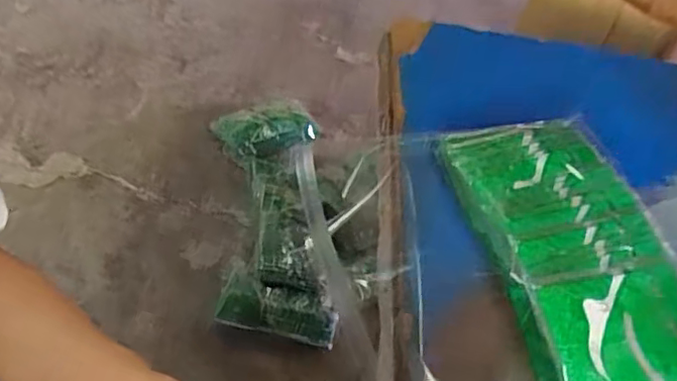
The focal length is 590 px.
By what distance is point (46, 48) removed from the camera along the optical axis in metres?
1.77

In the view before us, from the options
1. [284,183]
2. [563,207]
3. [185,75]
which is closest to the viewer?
[563,207]

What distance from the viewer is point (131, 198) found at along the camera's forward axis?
1433 mm

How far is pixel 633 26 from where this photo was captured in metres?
1.02

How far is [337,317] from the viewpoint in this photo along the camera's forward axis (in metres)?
1.21

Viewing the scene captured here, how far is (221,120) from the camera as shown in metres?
1.60

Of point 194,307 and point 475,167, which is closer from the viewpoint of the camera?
point 475,167

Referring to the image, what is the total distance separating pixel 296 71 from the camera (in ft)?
6.23

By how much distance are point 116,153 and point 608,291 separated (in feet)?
4.31

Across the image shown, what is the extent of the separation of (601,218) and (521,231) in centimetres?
7.5

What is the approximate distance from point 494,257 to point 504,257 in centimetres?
1.3

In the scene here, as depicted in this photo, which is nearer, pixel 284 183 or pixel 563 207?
pixel 563 207

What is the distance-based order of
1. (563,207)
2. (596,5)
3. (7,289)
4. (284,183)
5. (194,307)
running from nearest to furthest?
1. (7,289)
2. (563,207)
3. (596,5)
4. (194,307)
5. (284,183)

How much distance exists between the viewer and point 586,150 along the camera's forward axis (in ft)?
1.89

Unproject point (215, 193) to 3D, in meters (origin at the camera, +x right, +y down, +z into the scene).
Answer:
(-0.314, 0.008, 1.477)

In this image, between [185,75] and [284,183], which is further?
[185,75]

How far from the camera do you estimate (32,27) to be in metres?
1.83

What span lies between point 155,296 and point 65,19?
111.8 cm

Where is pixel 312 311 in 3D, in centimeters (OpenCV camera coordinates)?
(-5.6, 25.1, 121.3)

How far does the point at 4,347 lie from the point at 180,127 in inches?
47.99

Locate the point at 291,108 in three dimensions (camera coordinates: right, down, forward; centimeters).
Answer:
(-13.5, -22.6, 165.6)

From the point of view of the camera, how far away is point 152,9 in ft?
6.31

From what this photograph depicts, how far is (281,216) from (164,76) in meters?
0.72
